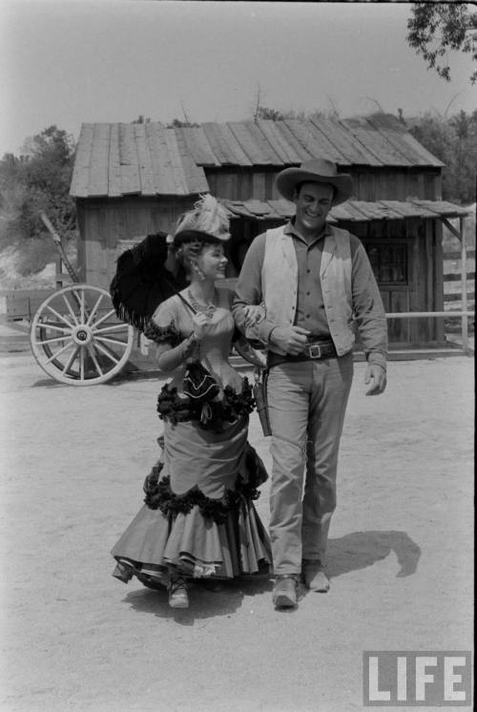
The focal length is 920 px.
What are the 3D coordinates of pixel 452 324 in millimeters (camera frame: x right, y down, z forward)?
(5041, -730, 21578)

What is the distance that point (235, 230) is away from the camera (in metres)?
14.4

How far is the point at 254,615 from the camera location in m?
3.81

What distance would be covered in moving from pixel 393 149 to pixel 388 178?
0.62 m

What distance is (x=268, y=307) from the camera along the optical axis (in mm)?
4035

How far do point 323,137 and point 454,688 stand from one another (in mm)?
12989

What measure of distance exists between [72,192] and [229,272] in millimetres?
2846

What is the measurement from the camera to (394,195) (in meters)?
14.9

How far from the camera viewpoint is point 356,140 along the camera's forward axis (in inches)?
603

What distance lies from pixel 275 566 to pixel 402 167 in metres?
11.8

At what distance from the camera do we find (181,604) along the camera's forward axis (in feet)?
12.4

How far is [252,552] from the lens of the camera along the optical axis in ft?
13.1

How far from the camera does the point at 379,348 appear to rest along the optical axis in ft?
13.4

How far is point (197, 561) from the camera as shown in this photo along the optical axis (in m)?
3.79

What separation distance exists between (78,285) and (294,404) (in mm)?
8098

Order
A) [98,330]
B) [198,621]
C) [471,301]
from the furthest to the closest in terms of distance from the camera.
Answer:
[471,301]
[98,330]
[198,621]

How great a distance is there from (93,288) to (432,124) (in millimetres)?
27455

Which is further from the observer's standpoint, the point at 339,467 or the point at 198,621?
the point at 339,467

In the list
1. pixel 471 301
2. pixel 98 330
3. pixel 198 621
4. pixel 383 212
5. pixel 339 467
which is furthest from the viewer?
pixel 471 301

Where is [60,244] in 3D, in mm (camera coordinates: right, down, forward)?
(-2422, -1513, 12477)

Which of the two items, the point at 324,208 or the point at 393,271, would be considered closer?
the point at 324,208

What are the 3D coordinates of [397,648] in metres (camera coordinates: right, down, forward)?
(0.60, 1.10, 3.46)

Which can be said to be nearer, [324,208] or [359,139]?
[324,208]
